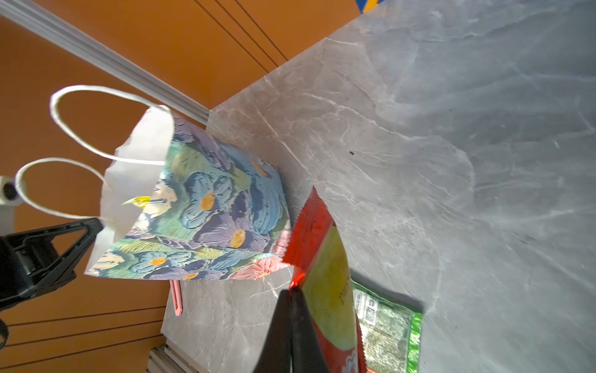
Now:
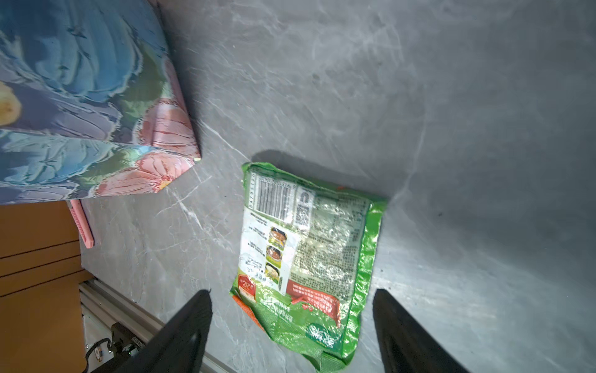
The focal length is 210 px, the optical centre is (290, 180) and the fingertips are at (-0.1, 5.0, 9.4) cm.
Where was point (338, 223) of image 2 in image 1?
[394, 323]
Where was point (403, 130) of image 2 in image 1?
[428, 272]
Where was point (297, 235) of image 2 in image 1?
[366, 327]
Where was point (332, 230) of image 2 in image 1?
[389, 327]
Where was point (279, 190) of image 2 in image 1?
[354, 295]
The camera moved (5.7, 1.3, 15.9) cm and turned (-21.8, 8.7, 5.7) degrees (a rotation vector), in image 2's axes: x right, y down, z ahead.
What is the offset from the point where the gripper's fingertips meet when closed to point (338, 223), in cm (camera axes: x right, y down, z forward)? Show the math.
Same point in image 1: (394, 323)
Lens distortion: small
Corrected for the turn = (394, 323) rotated by (21.8, -8.7, -5.7) degrees = (352, 215)
Parallax in x = 352 − 338 = 14 px
Pixels from centre = 352 − 290 = 62 px
Depth = (focal length × move right − pixels from centre × move ahead) ÷ parallax = (210 × 5.7 − 62 × 15.9) ÷ 14 = (1197 − 985.8) ÷ 14 = 211.2 ÷ 14 = 15.1 cm
Right of the camera ≈ 3.5 cm
Down from the camera ≈ 2.9 cm
From the fingertips = (right, down, depth) − fingertips = (3.5, 2.9, 15.1) − (-0.1, 5.0, 9.4) = (3.6, -2.1, 5.7) cm
Is that point where the fingertips would close? no
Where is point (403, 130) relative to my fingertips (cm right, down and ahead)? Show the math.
Same point in image 1: (428, 272)
Lens distortion: small, but non-square pixels can throw off triangulation
Depth ≈ 13.4 cm
Right of the camera ≈ 7.2 cm
Down from the camera ≈ -3.0 cm
From the fingertips = (right, down, depth) − fingertips = (7.2, -3.0, 13.4) − (-0.1, 5.0, 9.4) = (7.3, -8.0, 4.0) cm
Is that point where the fingertips would close? no
